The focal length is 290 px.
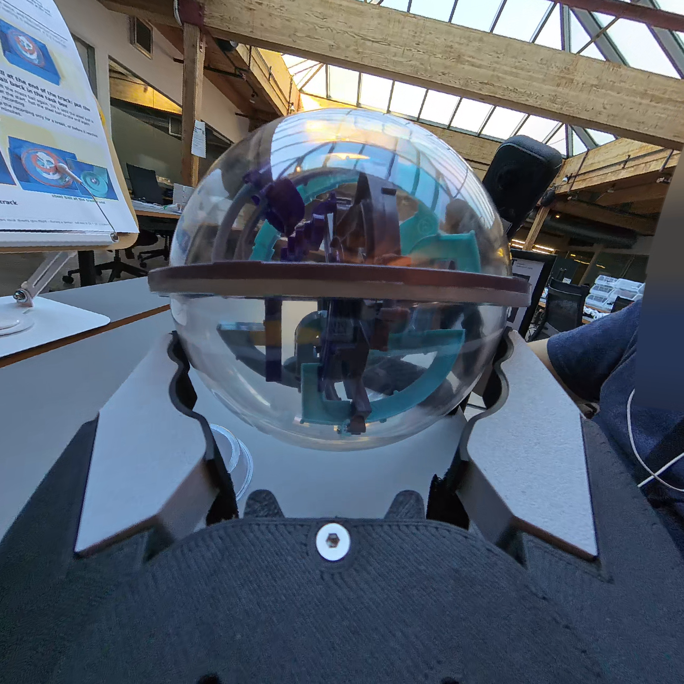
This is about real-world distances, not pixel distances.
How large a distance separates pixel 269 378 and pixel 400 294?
0.172 ft

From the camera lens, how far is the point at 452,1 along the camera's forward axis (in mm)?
4690

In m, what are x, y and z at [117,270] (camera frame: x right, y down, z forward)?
(-2.051, -0.657, 2.625)

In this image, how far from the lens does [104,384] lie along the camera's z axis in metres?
0.34

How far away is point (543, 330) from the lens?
2482 mm

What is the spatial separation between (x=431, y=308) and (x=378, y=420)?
0.146ft

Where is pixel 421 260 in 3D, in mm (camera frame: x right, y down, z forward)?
(27, -27, 97)

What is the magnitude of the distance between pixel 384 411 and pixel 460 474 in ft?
0.12

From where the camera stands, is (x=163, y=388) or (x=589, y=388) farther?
(x=589, y=388)

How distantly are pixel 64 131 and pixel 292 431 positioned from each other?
0.52 m

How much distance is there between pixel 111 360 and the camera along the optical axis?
37.8 centimetres

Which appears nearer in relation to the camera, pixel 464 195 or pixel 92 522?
pixel 92 522

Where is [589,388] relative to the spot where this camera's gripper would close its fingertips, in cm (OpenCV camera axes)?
(33.4, 7.7, 23.4)

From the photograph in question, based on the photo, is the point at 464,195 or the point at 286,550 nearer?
the point at 286,550

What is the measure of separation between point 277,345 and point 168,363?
0.04 meters

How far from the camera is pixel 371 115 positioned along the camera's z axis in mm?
110

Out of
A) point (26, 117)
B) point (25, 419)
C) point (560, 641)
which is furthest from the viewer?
point (26, 117)

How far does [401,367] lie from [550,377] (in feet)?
0.15

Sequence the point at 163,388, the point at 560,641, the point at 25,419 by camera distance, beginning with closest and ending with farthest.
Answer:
the point at 560,641
the point at 163,388
the point at 25,419

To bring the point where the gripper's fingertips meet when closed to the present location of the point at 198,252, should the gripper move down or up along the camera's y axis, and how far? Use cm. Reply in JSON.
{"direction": "up", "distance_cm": 1.8}

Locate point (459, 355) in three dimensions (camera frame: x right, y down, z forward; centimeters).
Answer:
(4.2, 0.5, 10.2)

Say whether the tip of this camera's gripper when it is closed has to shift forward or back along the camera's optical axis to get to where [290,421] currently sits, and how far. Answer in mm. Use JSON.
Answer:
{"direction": "back", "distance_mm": 46}

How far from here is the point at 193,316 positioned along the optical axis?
0.10 meters

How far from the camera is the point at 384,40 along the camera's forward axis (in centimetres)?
349.4

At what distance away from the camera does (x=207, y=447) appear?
0.233ft

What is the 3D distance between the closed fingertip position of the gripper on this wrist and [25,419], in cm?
32.7

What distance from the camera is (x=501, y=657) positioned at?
3.9cm
